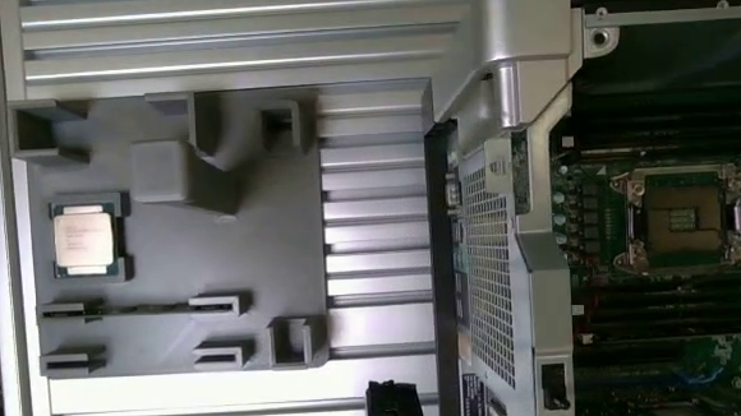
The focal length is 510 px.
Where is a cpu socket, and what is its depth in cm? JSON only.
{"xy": [687, 212], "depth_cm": 35.3}
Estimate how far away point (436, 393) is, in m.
0.368
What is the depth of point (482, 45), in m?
0.210
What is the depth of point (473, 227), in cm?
29.4
